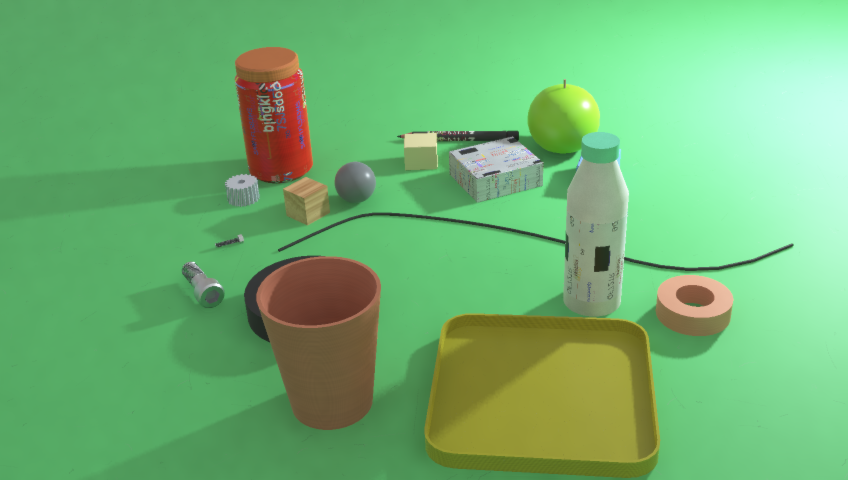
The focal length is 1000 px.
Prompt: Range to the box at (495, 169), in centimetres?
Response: 102.9

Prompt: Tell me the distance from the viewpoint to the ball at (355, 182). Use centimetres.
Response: 101.3

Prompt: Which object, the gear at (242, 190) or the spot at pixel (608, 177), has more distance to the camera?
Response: gear at (242, 190)

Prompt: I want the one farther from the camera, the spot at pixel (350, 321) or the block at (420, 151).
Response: block at (420, 151)

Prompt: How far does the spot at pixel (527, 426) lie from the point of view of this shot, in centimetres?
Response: 74.2

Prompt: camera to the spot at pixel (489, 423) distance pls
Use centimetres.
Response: 74.7

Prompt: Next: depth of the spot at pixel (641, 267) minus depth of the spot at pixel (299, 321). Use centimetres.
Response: 14.6

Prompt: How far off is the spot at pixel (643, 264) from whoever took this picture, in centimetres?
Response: 92.0

